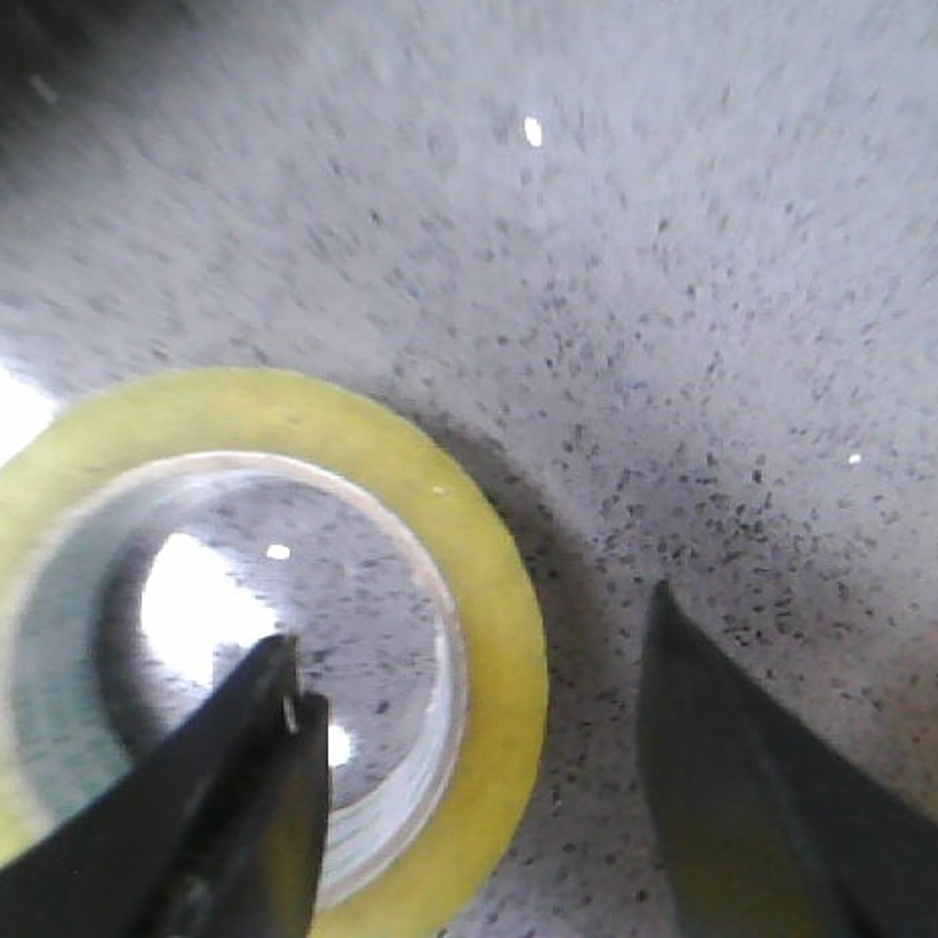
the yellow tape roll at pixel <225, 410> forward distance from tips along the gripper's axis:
66 mm
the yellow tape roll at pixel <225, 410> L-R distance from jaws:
44 mm left
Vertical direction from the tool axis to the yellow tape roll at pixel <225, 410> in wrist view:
up
